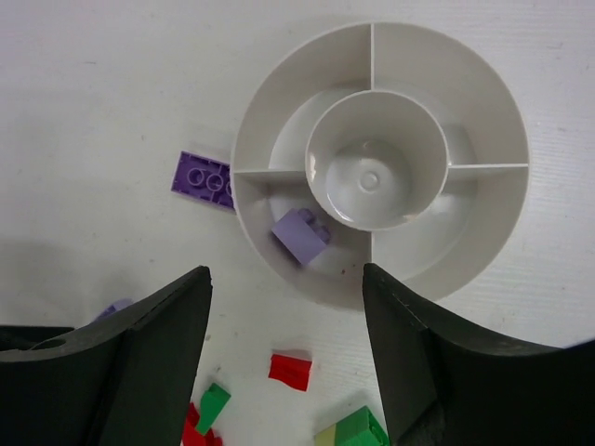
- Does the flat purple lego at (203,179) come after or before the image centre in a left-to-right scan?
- before
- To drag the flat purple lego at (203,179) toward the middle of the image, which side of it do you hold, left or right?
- right
